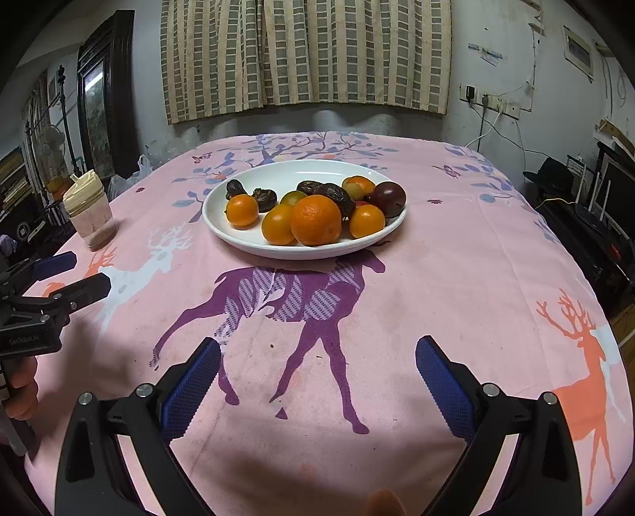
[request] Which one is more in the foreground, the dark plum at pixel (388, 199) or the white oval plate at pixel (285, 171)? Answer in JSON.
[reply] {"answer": "dark plum"}
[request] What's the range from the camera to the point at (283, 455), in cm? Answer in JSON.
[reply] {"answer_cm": 11.0}
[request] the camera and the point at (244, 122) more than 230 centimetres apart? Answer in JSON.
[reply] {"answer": false}
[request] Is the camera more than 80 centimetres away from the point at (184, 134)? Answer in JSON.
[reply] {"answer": true}
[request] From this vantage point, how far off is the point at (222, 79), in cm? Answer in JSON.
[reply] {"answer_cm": 78.4}
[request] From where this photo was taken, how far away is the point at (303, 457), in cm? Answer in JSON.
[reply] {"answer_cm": 10.9}
